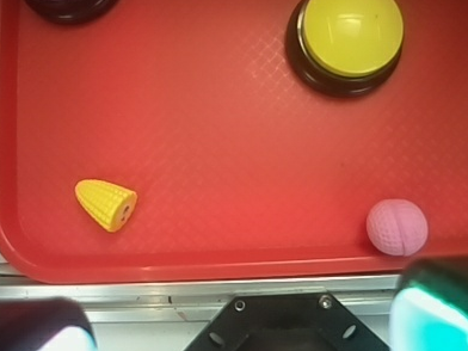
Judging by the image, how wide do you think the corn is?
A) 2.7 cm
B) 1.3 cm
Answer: A
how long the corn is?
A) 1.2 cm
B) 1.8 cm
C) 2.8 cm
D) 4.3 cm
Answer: D
